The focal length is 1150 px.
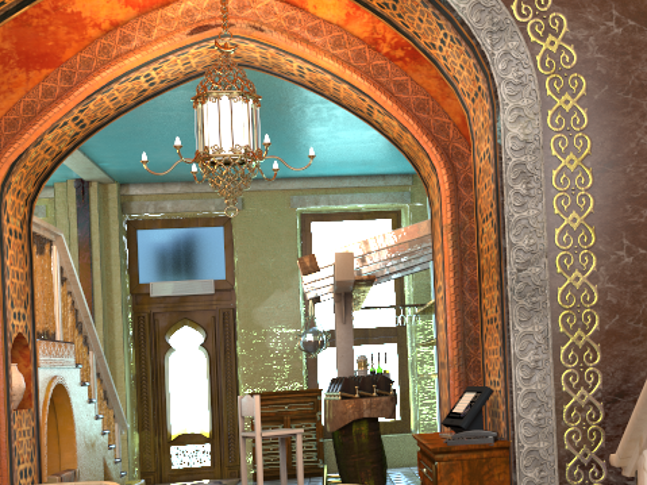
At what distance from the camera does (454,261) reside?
382 inches

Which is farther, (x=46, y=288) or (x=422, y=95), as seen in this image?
(x=46, y=288)

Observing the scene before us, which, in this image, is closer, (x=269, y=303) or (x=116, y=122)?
(x=116, y=122)

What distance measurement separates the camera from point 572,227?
660 centimetres

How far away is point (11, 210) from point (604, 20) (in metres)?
5.61

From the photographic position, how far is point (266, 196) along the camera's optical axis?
17735 millimetres

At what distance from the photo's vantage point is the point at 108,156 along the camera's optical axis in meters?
15.6

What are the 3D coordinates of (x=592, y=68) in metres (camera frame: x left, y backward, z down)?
(-1.55, -6.70, -1.02)

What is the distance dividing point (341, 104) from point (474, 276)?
228cm

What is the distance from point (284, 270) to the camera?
57.8 feet

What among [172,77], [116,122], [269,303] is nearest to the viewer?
[172,77]

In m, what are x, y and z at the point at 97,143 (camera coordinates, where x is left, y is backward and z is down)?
(2.68, -14.77, -1.15)

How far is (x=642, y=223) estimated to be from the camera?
260 inches

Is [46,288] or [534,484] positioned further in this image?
[46,288]

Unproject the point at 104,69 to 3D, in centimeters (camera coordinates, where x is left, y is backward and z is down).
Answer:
(174, -990, -137)

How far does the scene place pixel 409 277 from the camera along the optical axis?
17.6m

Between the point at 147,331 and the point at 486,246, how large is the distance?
436 inches

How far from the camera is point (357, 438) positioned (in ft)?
36.3

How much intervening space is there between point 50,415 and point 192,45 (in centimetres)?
420

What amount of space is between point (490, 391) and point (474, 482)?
0.66 meters

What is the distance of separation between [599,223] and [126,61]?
15.6ft

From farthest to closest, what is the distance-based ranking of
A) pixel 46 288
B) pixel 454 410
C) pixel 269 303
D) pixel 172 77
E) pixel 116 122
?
pixel 269 303, pixel 116 122, pixel 46 288, pixel 172 77, pixel 454 410

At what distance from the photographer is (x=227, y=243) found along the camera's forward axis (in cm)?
1776
